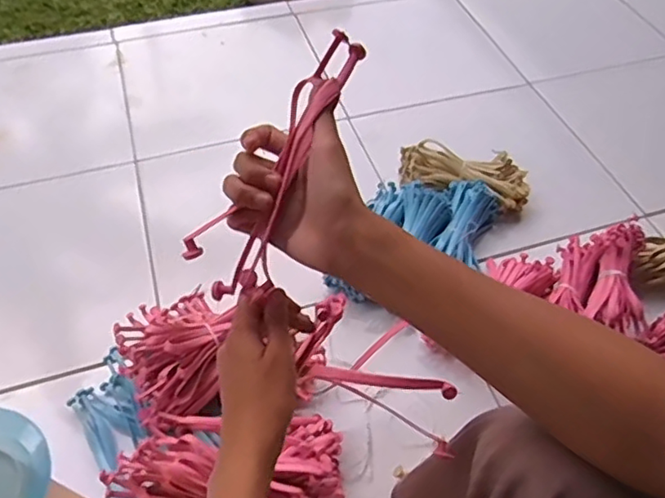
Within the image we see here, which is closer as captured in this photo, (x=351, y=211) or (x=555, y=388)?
(x=555, y=388)

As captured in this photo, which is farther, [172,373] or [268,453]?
[172,373]

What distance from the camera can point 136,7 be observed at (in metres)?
1.854

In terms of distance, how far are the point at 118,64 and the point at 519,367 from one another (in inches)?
45.85

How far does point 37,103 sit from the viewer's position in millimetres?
1256

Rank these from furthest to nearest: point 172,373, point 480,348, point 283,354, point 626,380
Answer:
point 172,373, point 283,354, point 480,348, point 626,380

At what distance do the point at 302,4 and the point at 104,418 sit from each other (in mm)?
1034

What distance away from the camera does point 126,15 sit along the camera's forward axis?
1.825 m

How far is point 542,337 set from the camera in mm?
327

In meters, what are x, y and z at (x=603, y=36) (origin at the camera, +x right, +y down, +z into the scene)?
(0.679, -0.532, 1.460)

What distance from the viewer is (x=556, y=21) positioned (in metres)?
1.505

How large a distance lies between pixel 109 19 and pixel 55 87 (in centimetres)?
64.7

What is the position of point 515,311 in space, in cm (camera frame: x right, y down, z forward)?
(10.5, 3.6, 33.8)

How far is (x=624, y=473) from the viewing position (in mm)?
311

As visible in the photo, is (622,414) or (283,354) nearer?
(622,414)

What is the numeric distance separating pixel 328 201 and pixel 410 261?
0.063m

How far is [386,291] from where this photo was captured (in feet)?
1.216

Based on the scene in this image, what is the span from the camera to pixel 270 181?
0.393m

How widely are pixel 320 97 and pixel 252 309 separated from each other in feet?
0.494

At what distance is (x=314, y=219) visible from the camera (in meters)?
0.379

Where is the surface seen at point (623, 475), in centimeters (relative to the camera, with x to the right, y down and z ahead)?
(15.5, 12.1, 31.2)

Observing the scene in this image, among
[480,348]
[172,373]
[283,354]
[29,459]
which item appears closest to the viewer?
[480,348]

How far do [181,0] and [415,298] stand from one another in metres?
1.765
